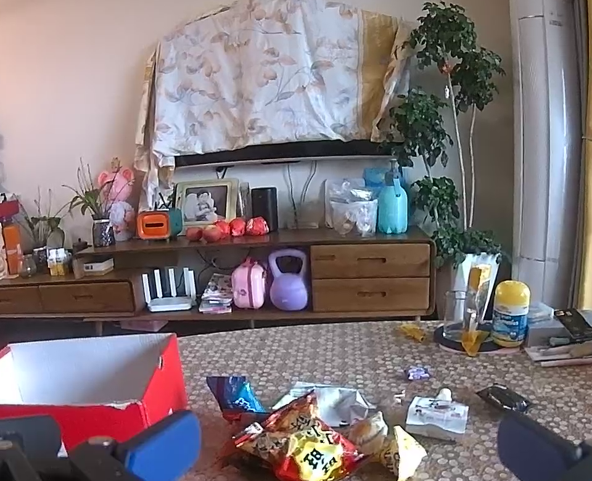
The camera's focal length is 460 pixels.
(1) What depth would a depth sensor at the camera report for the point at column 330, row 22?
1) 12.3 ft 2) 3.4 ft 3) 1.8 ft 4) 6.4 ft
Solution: 4) 6.4 ft
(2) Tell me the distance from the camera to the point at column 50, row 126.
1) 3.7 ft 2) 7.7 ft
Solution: 2) 7.7 ft
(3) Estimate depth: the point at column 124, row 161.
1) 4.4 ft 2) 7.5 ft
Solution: 2) 7.5 ft
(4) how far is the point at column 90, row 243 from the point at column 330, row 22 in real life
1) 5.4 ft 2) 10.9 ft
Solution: 1) 5.4 ft
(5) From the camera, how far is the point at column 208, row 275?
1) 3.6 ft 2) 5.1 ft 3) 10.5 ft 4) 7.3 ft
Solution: 4) 7.3 ft
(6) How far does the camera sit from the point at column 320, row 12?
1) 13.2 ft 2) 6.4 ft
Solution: 2) 6.4 ft
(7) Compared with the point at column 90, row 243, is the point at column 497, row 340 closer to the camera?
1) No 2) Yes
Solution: 2) Yes
